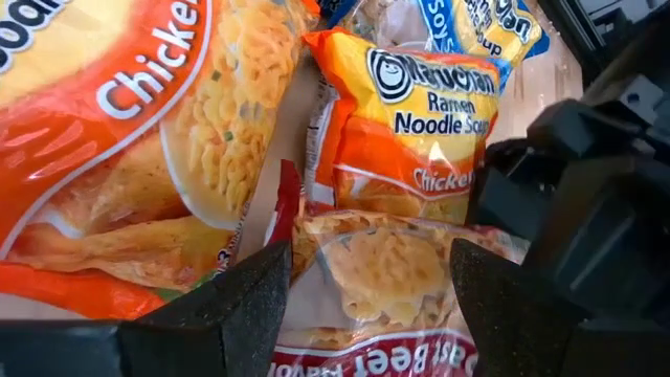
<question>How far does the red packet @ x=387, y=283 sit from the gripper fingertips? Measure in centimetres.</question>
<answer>1.7 centimeters</answer>
